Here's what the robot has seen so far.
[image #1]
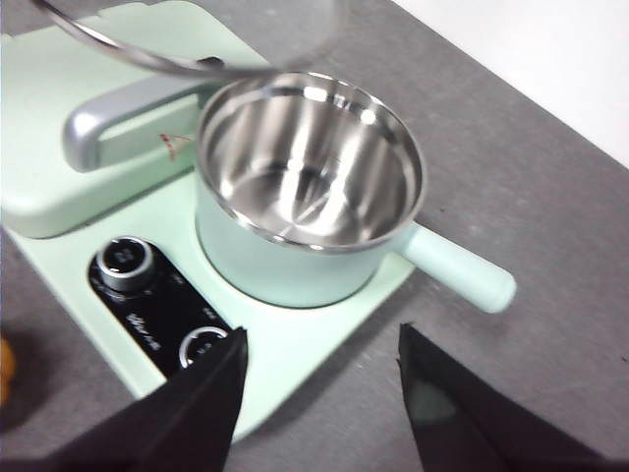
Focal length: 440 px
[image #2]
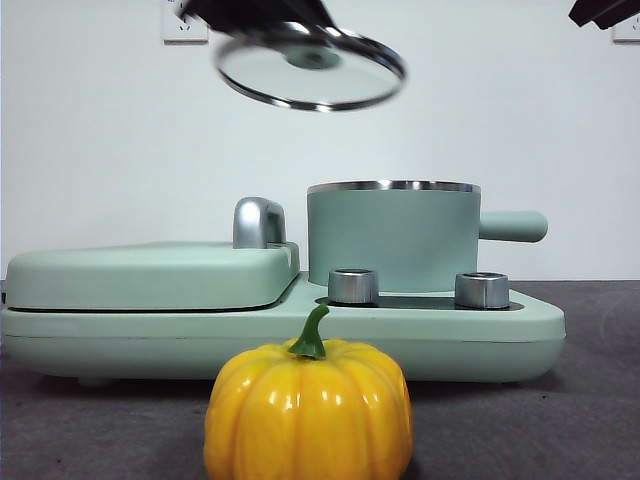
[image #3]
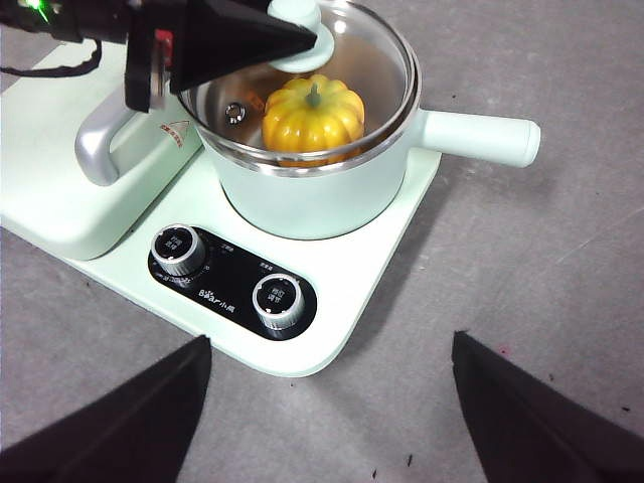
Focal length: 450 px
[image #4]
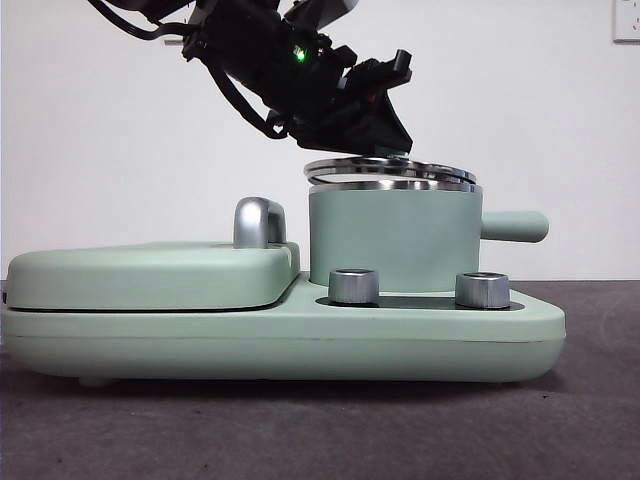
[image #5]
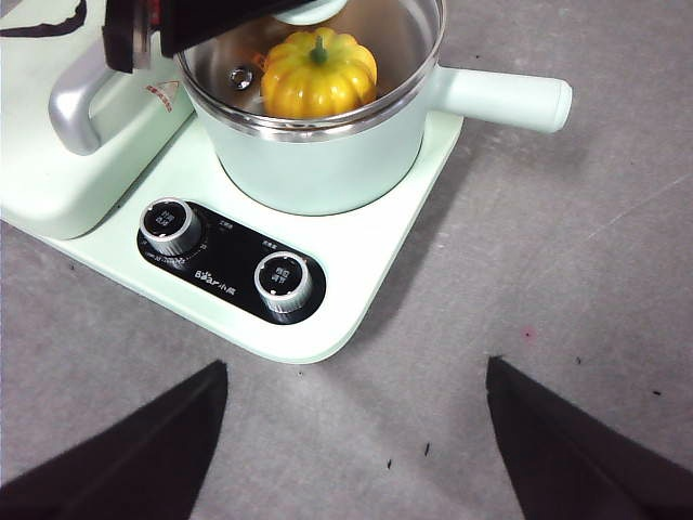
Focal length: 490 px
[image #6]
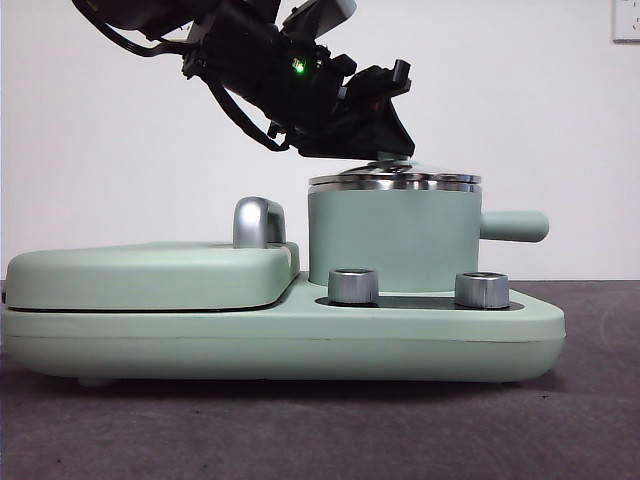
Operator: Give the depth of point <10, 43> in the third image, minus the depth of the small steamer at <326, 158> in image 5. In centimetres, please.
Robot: 28 cm.
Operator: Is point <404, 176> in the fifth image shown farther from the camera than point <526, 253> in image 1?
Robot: No.
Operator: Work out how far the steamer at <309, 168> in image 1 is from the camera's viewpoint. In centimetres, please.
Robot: 37 cm.
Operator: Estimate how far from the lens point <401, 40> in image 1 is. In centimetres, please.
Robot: 66 cm.
